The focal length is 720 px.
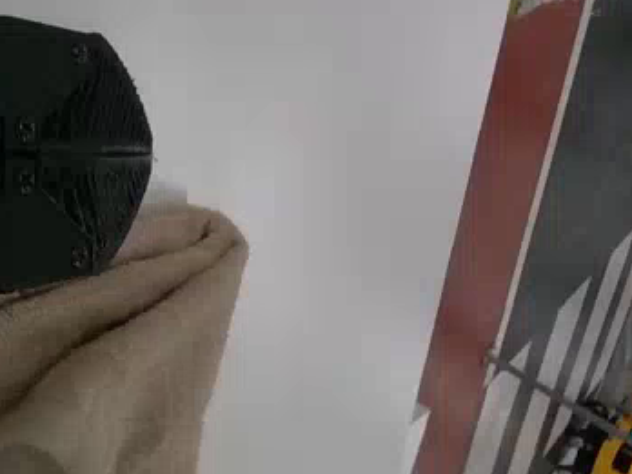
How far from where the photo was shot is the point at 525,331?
4219 millimetres

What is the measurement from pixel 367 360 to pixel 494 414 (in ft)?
13.472

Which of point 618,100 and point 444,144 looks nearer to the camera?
point 444,144

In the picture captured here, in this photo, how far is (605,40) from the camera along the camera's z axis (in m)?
3.190

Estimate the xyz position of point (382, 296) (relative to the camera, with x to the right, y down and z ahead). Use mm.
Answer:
(53, 46, 563)

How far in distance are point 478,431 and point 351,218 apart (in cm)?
409.8

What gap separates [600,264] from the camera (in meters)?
5.055

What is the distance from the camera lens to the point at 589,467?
287.27 inches

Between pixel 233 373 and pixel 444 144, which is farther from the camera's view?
pixel 444 144

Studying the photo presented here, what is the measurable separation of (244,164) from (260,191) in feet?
0.079

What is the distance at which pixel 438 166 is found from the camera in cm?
53.8

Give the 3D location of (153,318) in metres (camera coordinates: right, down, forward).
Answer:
(-0.070, 0.035, 0.327)

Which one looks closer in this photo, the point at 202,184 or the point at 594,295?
the point at 202,184

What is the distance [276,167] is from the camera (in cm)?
39.6

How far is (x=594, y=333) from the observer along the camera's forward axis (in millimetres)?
6002

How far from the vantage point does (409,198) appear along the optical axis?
0.525 meters

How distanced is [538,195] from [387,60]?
10.135ft
